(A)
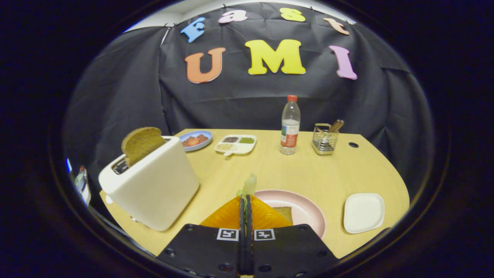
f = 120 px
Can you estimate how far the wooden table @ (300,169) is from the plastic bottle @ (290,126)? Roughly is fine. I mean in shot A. 17 cm
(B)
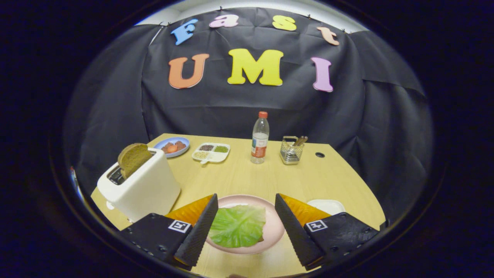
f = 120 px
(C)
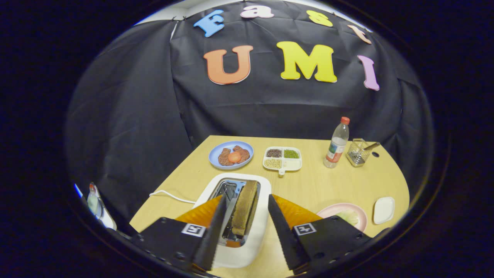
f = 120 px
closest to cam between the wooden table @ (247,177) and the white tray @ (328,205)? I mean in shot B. the white tray
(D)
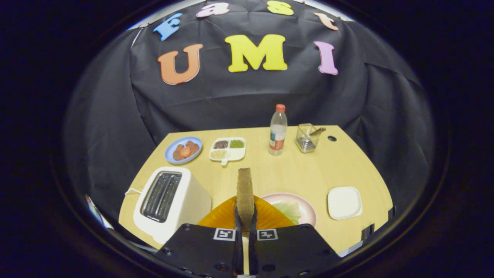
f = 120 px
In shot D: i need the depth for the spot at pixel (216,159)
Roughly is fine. 51 cm
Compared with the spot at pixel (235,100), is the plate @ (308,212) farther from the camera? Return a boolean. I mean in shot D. false
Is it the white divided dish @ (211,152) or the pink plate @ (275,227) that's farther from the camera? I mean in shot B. the white divided dish
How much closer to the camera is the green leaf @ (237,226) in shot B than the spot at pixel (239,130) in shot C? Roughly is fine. 61 cm
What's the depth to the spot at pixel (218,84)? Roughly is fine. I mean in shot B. 72 cm
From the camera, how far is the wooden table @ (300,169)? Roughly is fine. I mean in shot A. 35 cm
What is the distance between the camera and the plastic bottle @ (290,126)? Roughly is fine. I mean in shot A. 39 cm
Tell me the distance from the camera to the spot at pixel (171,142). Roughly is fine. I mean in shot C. 74 cm
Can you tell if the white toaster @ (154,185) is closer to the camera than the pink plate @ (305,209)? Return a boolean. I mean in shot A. true
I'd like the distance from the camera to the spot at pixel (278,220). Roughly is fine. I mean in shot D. 8 cm
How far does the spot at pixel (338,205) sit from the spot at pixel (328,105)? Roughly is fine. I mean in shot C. 66 cm
